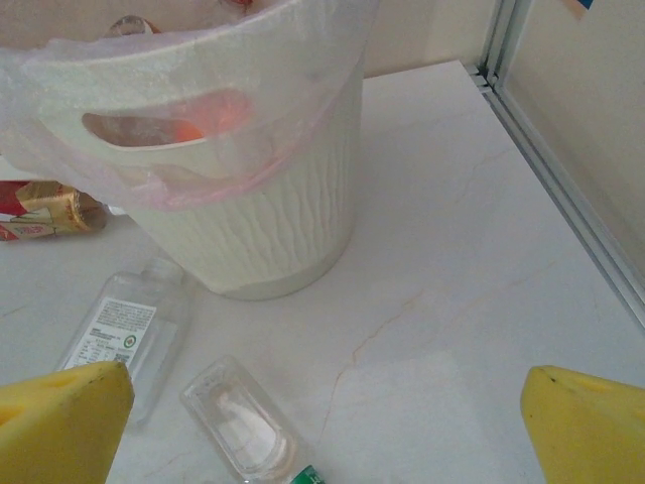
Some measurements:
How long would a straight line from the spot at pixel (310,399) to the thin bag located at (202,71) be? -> About 30 cm apart.
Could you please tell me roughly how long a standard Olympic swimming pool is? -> 50 metres
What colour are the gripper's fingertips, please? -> The gripper's fingertips are yellow.
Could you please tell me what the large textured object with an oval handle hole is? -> A waste bin
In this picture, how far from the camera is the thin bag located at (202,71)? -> It's roughly 18 cm from the lens.
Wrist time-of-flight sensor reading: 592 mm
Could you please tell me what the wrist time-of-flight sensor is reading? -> 592 mm
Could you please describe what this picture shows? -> A lined, cream-coloured waste bin stands on a pale marbled surface with clear plastic containers and a red and gold wrapper nearby, seen between two yellow gripper fingertips.
